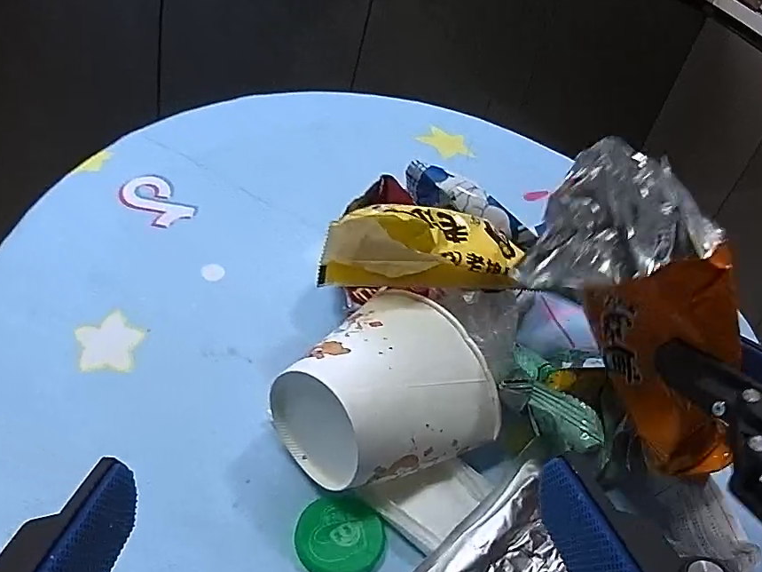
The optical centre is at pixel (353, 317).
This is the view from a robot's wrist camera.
Q: What is the 3D position of the white paper cup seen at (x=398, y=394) relative to the camera, given as x, y, z in m with axes x right, y down, z forward?
A: (0.020, 0.028, 0.202)
Q: In the camera's frame, with x right, y down, z forward, what is the (x, y, z) position of the green lid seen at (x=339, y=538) in m?
A: (-0.002, 0.087, 0.206)
Q: Give the position of the yellow wrapper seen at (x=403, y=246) in the camera frame (x right, y down, z forward), in m.
A: (0.025, -0.032, 0.233)
